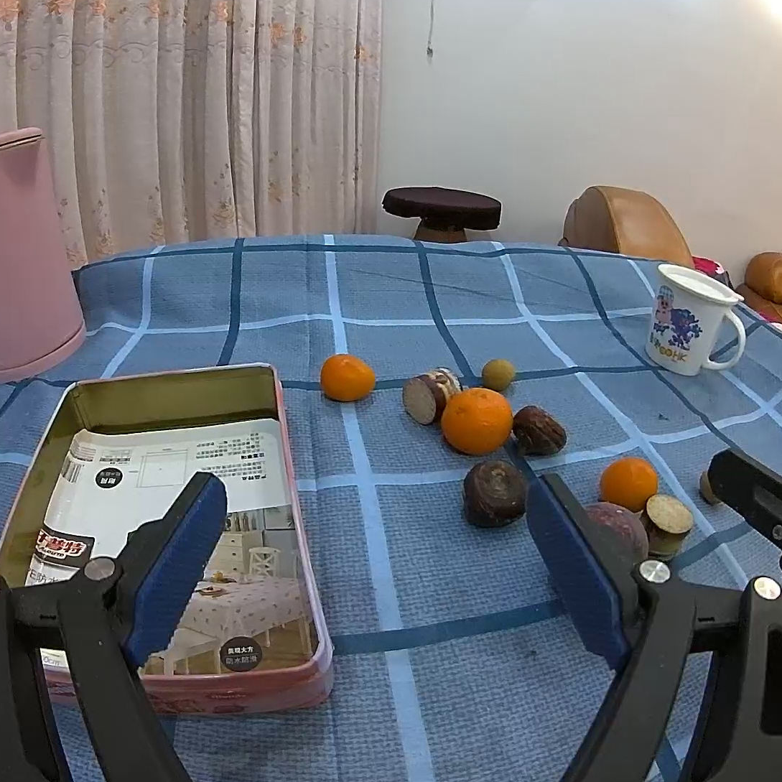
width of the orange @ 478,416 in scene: 4.5 centimeters
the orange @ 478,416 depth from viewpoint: 27.3 centimeters
